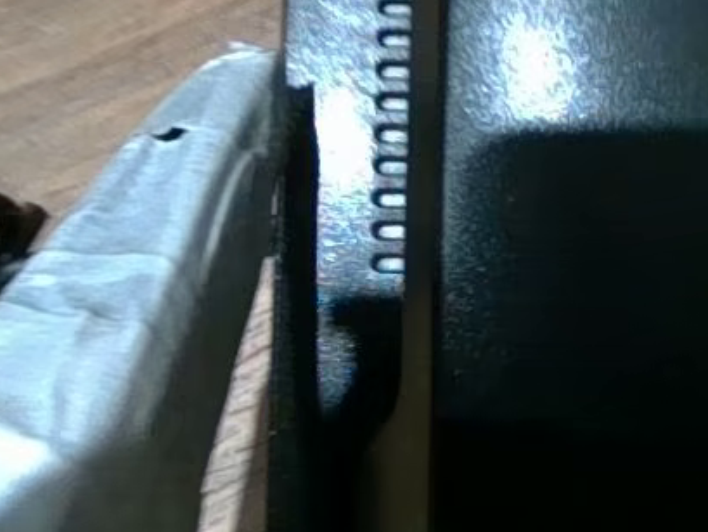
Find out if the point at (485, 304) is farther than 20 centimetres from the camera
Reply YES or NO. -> NO
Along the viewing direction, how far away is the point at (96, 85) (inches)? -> Roughly 7.7 inches from the viewpoint.
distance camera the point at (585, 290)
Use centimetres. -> It's 11.1 centimetres away.
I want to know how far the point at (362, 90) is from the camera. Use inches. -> I'd estimate 5.7 inches.
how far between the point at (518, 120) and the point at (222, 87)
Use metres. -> Looks like 0.030 metres.
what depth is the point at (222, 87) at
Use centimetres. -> 9.8 centimetres or so.
